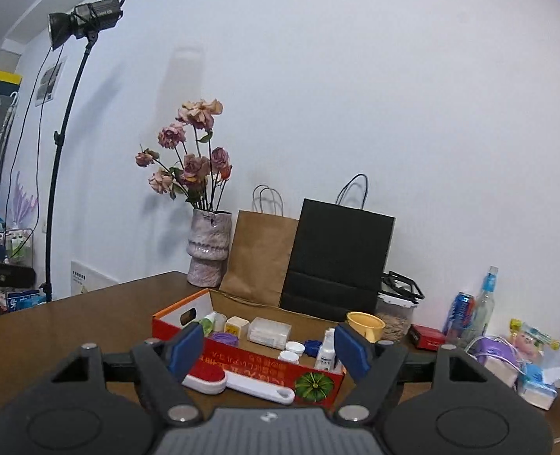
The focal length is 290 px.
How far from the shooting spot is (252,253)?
881 millimetres

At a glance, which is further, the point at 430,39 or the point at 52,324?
the point at 430,39

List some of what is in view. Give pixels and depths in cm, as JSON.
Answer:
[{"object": "red cardboard box", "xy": [261, 364], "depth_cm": 40.6}, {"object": "red-and-white lint brush", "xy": [207, 380], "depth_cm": 37.6}]

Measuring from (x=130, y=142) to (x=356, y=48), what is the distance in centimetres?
98.5

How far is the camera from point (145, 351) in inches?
3.17

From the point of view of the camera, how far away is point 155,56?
1102mm

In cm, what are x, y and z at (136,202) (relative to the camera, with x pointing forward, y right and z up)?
(111.9, -59.8, 11.6)

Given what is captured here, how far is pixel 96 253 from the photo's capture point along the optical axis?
1.211 metres

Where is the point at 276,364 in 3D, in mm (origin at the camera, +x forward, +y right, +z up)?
(401, -4, -204)

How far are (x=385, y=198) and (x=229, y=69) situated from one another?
2.403 ft

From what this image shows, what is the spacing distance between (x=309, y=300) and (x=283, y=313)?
0.160 m

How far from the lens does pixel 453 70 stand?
0.736m

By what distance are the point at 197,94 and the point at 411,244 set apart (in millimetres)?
932

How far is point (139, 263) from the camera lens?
43.97 inches

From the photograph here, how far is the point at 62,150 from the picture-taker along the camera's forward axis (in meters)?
1.327

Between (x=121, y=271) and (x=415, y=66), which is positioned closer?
(x=415, y=66)

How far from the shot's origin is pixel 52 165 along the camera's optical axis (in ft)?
4.495

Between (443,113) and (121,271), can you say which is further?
(121,271)
